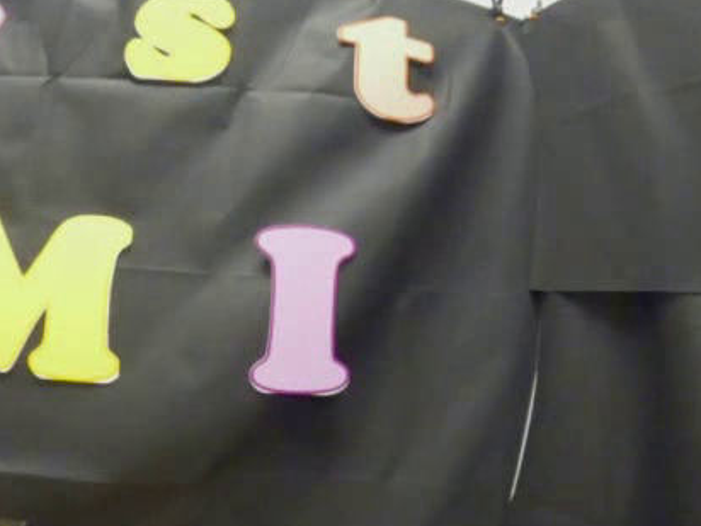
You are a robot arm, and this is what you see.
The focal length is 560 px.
- Compute the norm of the vector from pixel column 160, row 154 to pixel column 252, row 465. [cm] Tell me briefly.
- Close to 60.7 cm.
- Of pixel column 2, row 234 and pixel column 370, row 451, which is a longer way from the camera? Tell me briefly.
- Pixel column 370, row 451, I'd say.
- Checking: how far is pixel column 650, row 310 from pixel column 385, row 254 in cm? Tell me briefly.
- 44.7 cm or so.
- please estimate depth for pixel column 160, row 154
[cm] Tell me briefly.
- Somewhere near 87.2 cm.
- Tell me: pixel column 72, row 302 or pixel column 385, row 254, which is nearer the camera? Answer in a sentence.
- I'd say pixel column 72, row 302.
- Report the depth value at pixel column 252, row 465. [cm] Answer in a sentence.
- It's roughly 81.4 cm from the lens.
- Distance of pixel column 370, row 451 relative to pixel column 2, row 234 in cm? Tell me briefly.
- Around 74.4 cm.
- From this vantage point, how far off is pixel column 650, row 310 in cm? Tell me briefly.
- Around 75.9 cm.
